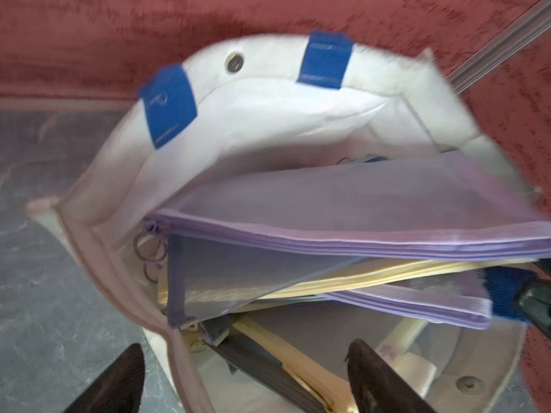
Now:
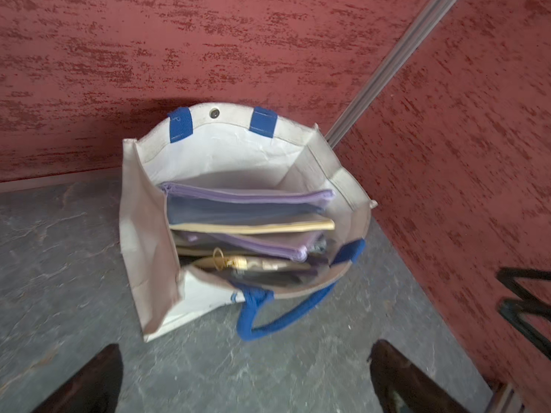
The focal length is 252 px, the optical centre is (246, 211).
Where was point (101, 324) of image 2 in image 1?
[56, 312]
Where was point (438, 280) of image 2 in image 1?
[537, 339]
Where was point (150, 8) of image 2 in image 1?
out of view
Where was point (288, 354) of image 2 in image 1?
hidden
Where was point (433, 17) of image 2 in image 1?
out of view
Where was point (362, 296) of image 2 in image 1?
hidden
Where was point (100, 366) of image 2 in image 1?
on the gripper
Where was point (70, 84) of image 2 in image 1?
out of view
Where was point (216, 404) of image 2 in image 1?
out of view
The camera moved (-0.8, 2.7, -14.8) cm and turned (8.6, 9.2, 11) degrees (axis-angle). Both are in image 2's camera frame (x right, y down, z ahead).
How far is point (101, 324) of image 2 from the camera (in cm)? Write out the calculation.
In image 1: (56, 312)
Lens distortion: small, but non-square pixels can throw off triangulation
Depth ≈ 36.3 cm
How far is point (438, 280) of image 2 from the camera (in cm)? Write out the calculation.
In image 1: (537, 339)
Lens distortion: small, but non-square pixels can throw off triangulation
Depth ≈ 66.7 cm
